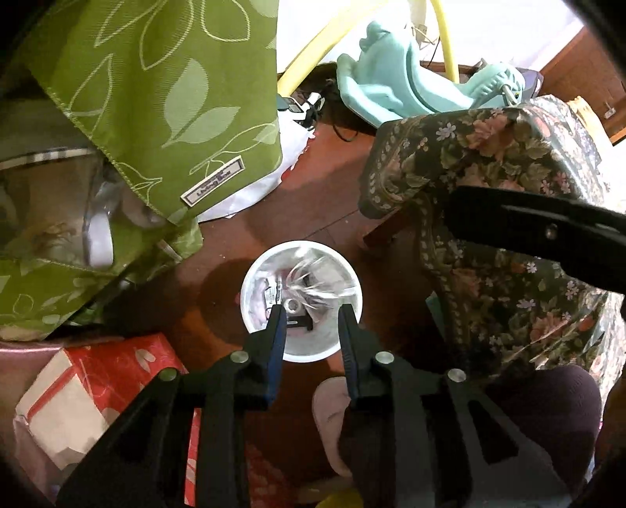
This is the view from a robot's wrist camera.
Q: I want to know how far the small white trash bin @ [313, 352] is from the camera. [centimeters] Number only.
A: 35.2
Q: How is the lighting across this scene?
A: Uneven, with a bright top and darker edges
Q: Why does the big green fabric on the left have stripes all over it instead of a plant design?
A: The green fabric actually has a leaf print, not stripes all over.
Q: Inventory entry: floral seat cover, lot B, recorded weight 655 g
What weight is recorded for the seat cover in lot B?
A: The recorded weight is 655 g.
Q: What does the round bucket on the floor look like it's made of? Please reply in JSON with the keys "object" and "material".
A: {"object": "bucket", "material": "plastic"}
